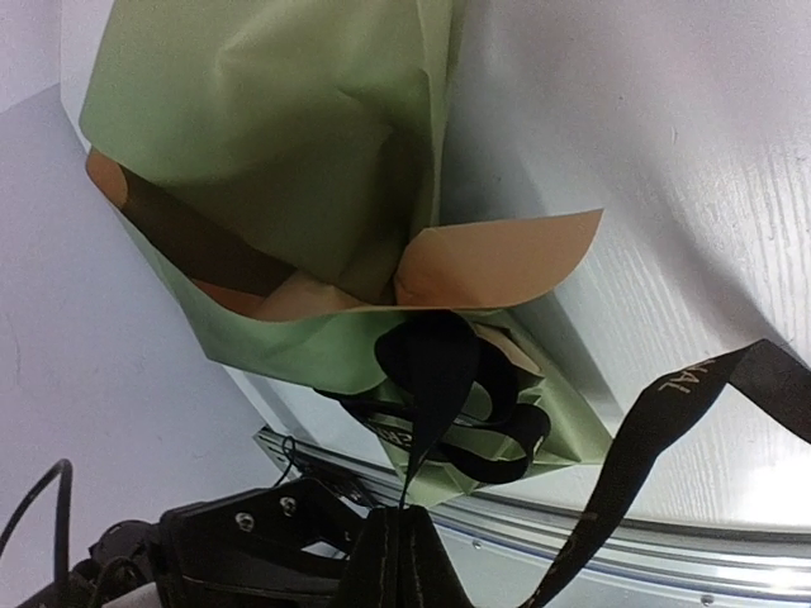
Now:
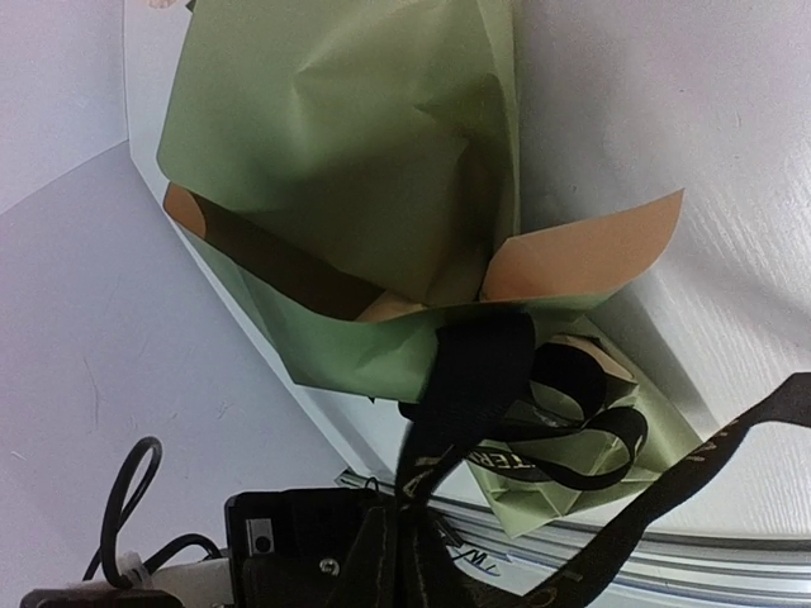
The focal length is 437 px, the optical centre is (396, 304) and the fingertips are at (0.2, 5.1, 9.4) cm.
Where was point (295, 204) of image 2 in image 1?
[216, 180]
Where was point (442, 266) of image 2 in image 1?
[358, 248]
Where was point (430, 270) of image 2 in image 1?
[344, 256]
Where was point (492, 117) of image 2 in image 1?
[418, 109]
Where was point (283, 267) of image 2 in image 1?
[197, 250]
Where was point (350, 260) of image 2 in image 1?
[265, 238]
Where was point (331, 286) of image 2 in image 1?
[244, 270]
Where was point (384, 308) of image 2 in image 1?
[296, 288]
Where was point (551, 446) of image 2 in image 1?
[457, 430]
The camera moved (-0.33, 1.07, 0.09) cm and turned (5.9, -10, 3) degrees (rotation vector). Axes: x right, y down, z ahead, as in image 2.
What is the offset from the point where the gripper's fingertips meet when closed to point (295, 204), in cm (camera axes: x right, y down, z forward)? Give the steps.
Match in image 1: (216, 180)
Lens distortion: too large to triangulate
Estimated depth: about 14.9 cm
Right of the camera = (x - centre x) * depth / focal length = (295 - 396) * 14.9 / 437 = -3.4 cm
Down from the camera = (y - centre y) * depth / focal length = (204 - 304) * 14.9 / 437 = -3.4 cm
Offset = (right, down, depth) - fingertips = (-3.4, -3.4, 14.9) - (0.2, 5.1, 9.4) = (-3.6, -8.5, 5.5) cm
Would the fingertips close on that exact spot? no
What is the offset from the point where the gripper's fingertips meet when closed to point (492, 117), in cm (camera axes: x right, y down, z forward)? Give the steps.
Match in image 1: (418, 109)
Lens distortion: too large to triangulate
Estimated depth: about 11.9 cm
Right of the camera: about 2.8 cm
Down from the camera: about -5.5 cm
Offset = (right, down, depth) - fingertips = (2.8, -5.5, 11.9) - (0.2, 5.1, 9.4) = (2.6, -10.6, 2.5) cm
Would the fingertips close on that exact spot? no
